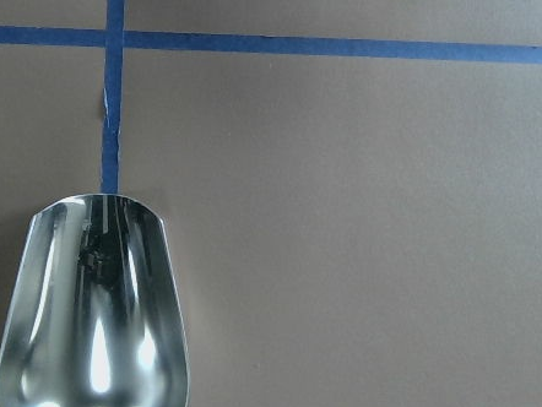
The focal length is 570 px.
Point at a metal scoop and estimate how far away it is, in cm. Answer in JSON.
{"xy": [91, 376], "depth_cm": 30.1}
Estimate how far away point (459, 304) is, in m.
0.333
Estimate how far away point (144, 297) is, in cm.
31.1
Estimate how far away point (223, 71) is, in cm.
32.8
